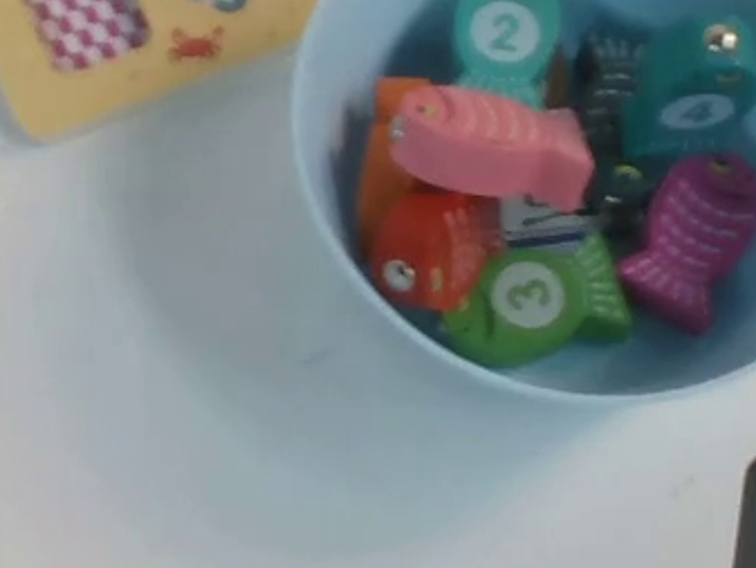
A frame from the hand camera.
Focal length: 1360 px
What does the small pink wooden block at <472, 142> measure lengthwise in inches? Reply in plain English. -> The maximum extent of the small pink wooden block at <472, 142> is roughly 1.7 in.
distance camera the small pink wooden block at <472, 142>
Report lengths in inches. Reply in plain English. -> The distance between the lens and the small pink wooden block at <472, 142> is 10.7 in.
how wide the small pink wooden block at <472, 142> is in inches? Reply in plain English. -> For the small pink wooden block at <472, 142>, the width is 0.8 in.
